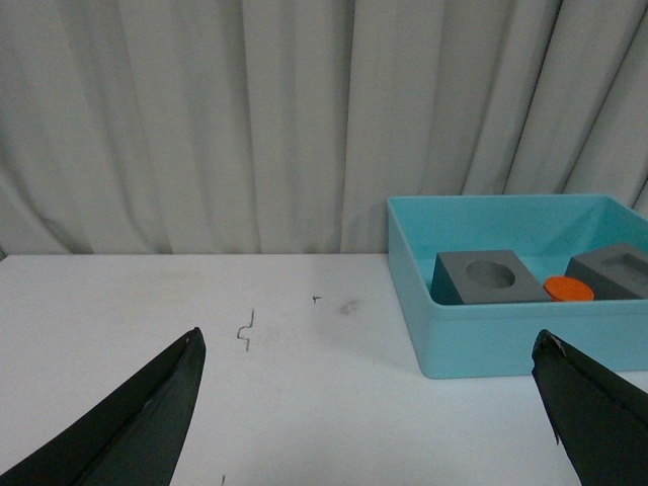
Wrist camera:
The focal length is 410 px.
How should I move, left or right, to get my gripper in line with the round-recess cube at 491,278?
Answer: Right
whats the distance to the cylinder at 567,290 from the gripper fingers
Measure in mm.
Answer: 391 mm
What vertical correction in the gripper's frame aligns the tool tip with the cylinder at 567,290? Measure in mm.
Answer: Down 172 mm
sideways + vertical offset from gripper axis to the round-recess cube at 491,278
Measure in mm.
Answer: Right 173 mm / down 176 mm
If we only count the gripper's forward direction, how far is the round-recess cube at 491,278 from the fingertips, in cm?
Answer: 28.3 cm
